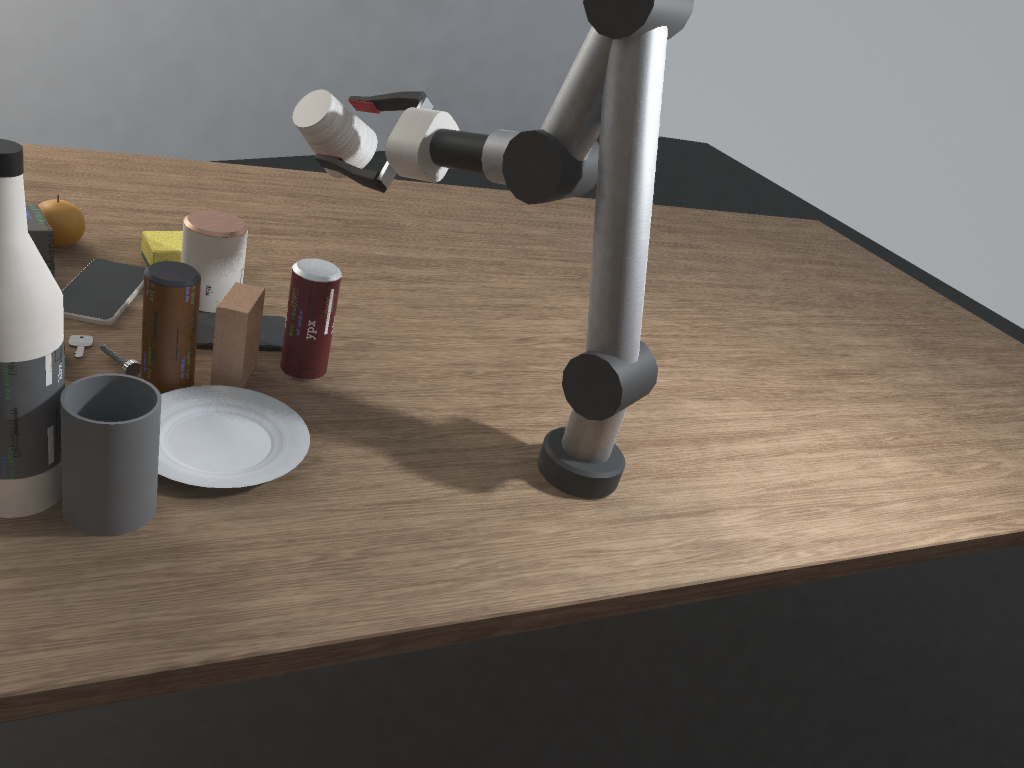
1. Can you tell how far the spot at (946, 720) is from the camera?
1908 mm
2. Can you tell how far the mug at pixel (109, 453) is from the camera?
673 mm
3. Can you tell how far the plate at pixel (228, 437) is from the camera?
859 mm
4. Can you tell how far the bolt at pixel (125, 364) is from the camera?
902 mm
